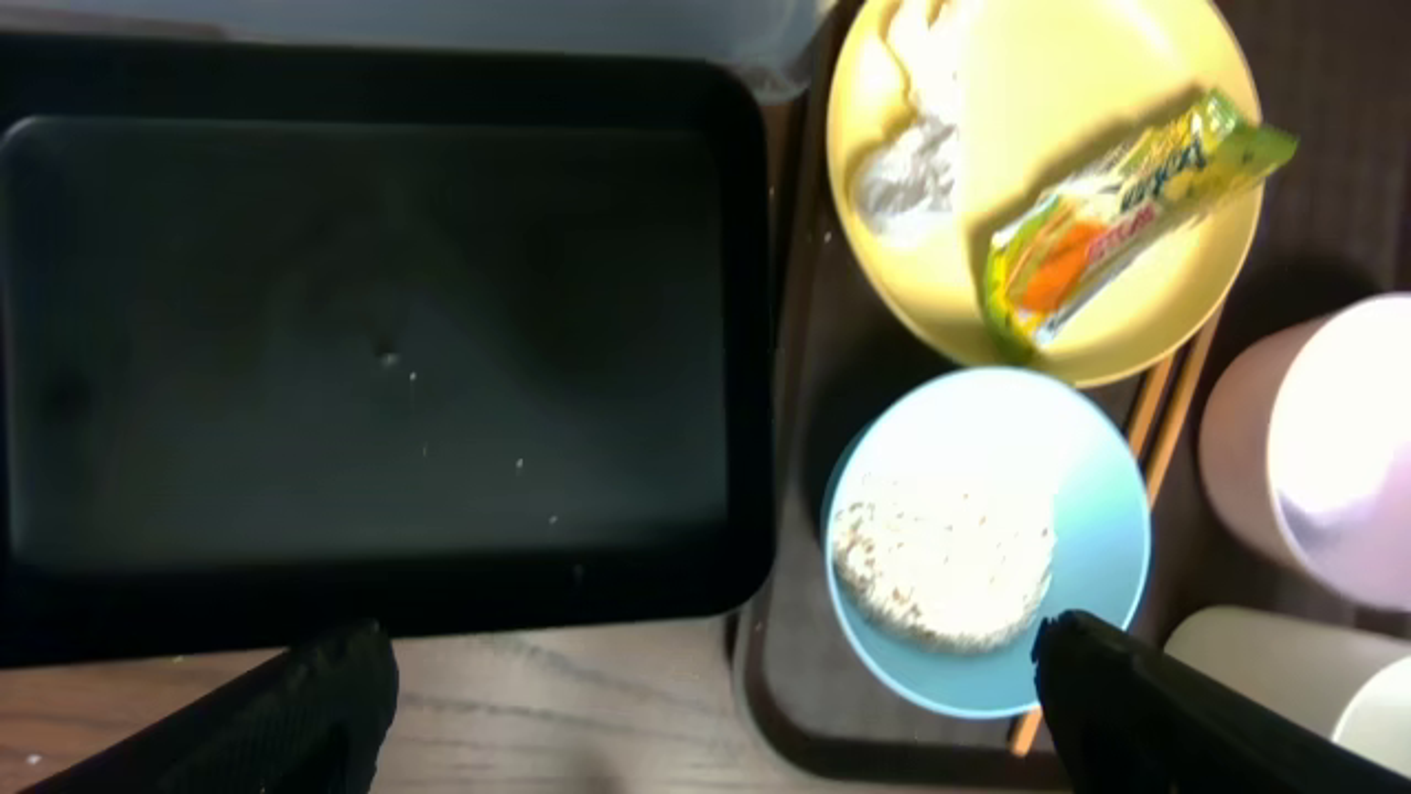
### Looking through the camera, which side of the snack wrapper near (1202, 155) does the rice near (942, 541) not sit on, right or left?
Right.

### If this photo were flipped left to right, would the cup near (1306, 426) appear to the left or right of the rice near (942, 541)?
Left.

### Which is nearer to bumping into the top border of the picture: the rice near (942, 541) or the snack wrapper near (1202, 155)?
The snack wrapper.

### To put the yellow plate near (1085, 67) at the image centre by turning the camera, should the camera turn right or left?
Right.

